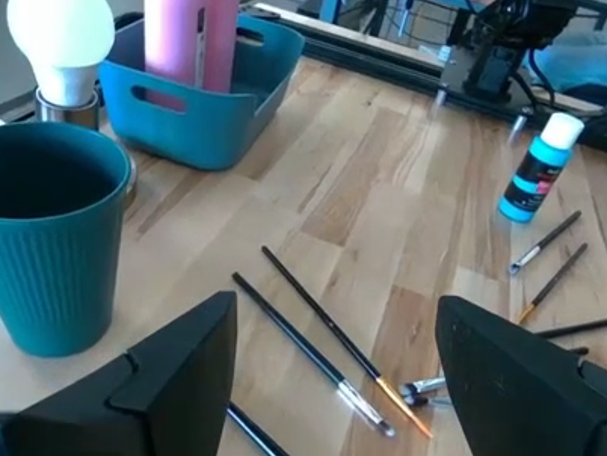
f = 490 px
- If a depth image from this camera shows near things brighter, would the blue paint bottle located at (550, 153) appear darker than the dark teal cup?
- Yes.
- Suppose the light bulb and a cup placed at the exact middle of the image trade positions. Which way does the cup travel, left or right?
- Left.
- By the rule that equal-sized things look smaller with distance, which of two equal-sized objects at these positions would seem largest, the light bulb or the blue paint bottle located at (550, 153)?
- The light bulb.
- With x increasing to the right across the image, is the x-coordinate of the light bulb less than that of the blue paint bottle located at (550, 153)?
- Yes.
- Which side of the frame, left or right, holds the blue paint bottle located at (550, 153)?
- Right.
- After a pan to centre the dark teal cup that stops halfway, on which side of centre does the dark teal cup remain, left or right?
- Left.
